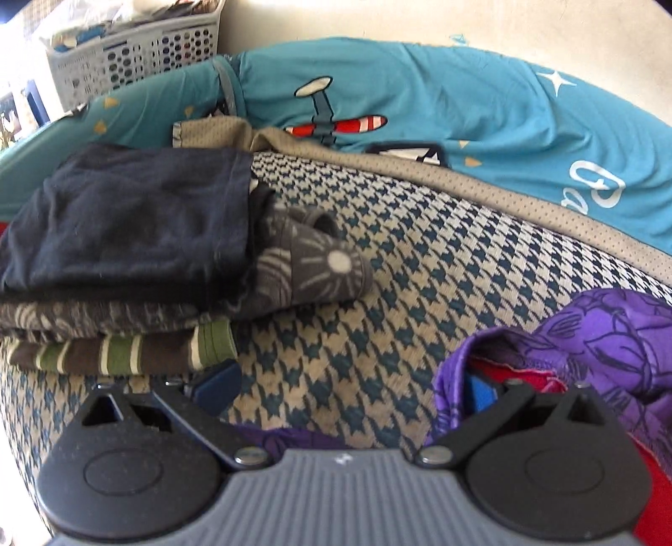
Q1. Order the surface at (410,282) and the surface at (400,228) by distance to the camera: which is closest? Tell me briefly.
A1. Going with the surface at (410,282).

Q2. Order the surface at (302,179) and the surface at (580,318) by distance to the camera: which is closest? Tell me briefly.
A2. Going with the surface at (580,318).

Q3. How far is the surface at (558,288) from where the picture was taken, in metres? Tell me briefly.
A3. That's 0.226 meters.

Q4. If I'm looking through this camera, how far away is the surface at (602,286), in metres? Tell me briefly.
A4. Approximately 0.222 meters.

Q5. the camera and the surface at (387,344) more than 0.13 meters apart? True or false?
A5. true

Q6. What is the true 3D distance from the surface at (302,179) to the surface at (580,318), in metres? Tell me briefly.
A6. Somewhere around 0.319 meters.

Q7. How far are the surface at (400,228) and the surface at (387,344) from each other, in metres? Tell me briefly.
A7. Around 0.120 meters, point to point.

